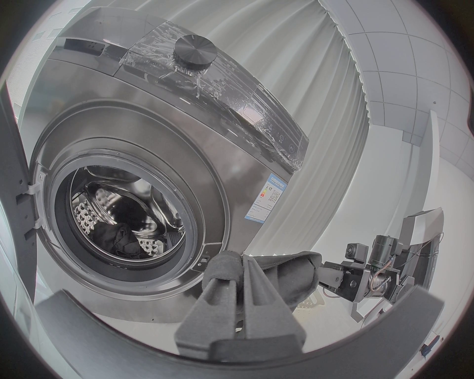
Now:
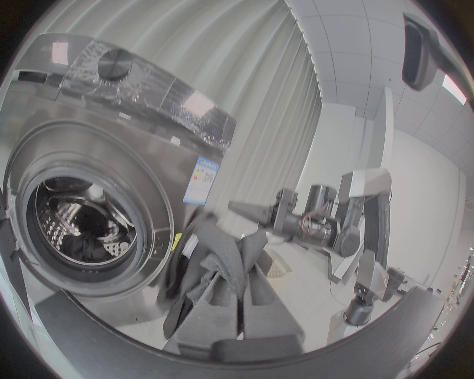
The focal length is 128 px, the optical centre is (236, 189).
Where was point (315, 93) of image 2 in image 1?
[364, 114]
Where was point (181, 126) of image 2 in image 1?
[261, 137]
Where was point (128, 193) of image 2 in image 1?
[188, 201]
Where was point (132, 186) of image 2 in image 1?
[194, 193]
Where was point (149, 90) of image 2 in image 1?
[233, 90]
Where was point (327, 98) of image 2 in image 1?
[375, 120]
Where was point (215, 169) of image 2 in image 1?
[282, 189]
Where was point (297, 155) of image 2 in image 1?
[342, 178]
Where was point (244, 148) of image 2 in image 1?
hidden
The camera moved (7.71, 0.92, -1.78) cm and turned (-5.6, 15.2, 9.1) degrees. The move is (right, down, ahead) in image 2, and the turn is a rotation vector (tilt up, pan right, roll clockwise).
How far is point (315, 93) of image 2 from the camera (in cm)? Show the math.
In image 1: (364, 114)
Lens distortion: too large to triangulate
Depth by eye ~ 166.4 cm
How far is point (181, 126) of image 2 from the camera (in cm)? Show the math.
In image 1: (261, 137)
Lens distortion: too large to triangulate
Depth by eye ~ 21.8 cm
